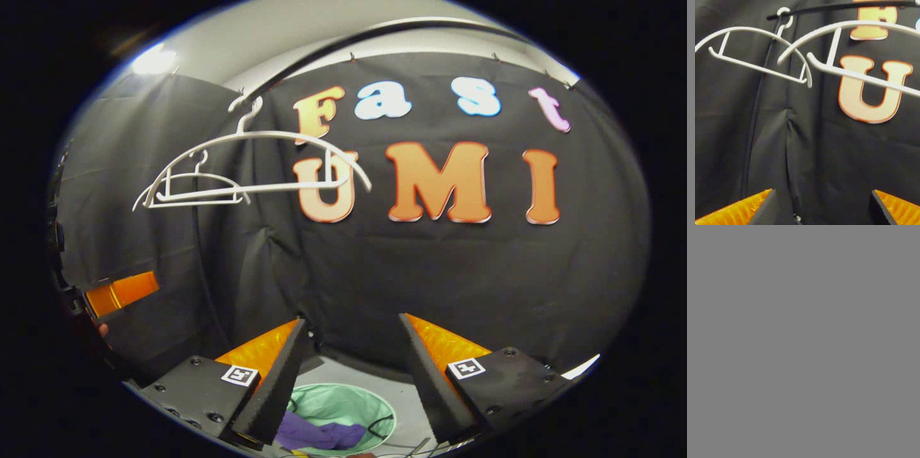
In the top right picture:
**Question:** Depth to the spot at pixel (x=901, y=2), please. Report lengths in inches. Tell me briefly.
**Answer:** The distance from the camera to the spot at pixel (x=901, y=2) is 10.1 in.

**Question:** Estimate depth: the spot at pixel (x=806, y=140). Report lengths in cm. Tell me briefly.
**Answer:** The spot at pixel (x=806, y=140) has a depth from the camera of 101.0 cm.

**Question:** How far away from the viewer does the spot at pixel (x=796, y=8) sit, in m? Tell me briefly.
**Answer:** In camera coordinates, the spot at pixel (x=796, y=8) has a depth of 1.021 m.

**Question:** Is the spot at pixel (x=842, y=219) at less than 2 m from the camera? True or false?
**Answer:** True.

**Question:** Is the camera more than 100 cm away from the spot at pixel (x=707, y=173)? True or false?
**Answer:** False.

